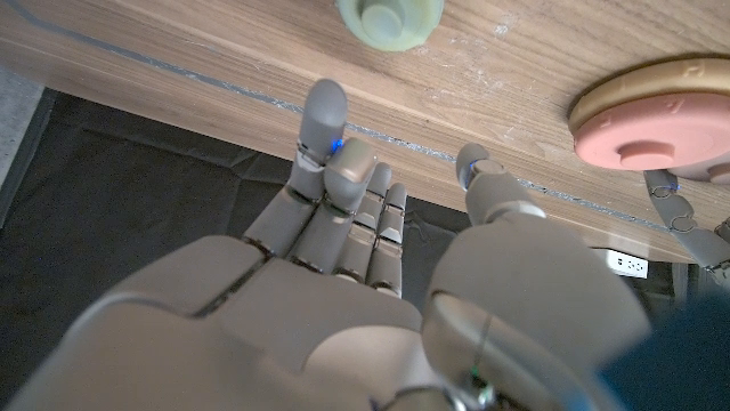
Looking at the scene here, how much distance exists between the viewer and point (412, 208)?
63.3 cm

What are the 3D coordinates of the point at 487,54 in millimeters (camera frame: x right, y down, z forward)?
(83, -104, 179)

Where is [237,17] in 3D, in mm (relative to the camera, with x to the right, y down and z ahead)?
(-103, -143, 201)

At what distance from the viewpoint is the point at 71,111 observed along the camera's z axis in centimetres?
48.4

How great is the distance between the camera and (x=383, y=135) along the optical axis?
334 mm

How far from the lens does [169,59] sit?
28.2 cm

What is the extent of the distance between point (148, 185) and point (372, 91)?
502 mm

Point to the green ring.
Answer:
(389, 23)

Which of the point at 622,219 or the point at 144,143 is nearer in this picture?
the point at 622,219

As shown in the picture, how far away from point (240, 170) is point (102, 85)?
0.222 metres

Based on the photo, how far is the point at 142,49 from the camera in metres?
0.274

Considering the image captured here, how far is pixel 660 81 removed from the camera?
155 mm

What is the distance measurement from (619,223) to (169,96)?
2.477 feet

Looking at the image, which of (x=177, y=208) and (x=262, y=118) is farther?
(x=177, y=208)

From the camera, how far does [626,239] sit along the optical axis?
53.0 cm

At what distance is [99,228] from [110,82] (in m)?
0.259

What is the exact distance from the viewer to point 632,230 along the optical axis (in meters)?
0.464

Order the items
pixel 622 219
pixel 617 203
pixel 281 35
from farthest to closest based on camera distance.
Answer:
pixel 622 219 > pixel 617 203 > pixel 281 35
